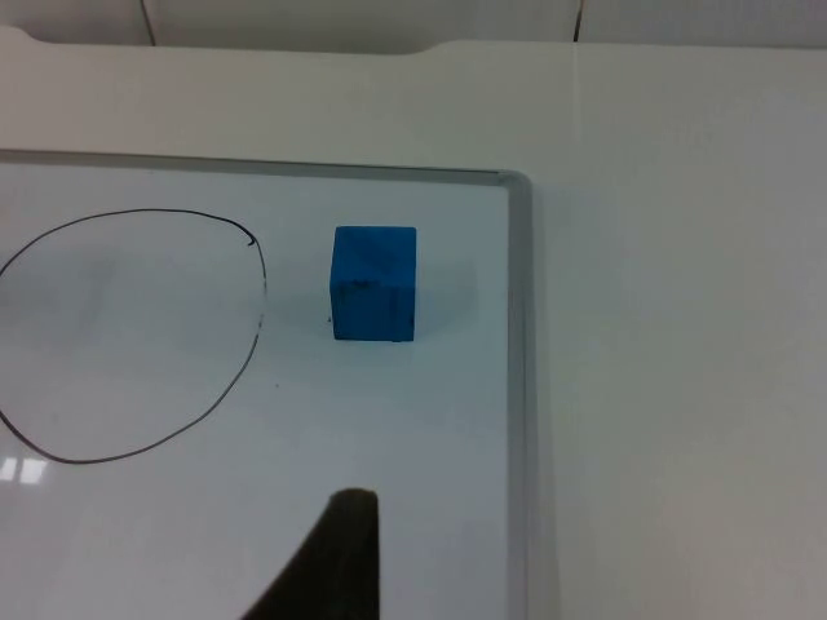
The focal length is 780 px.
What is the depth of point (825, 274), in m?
0.514
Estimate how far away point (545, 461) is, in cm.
42.1
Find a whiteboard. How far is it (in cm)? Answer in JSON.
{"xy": [131, 313], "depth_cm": 49.3}
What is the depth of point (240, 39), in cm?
75.3
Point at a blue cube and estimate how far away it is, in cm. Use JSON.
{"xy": [375, 257], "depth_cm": 45.0}
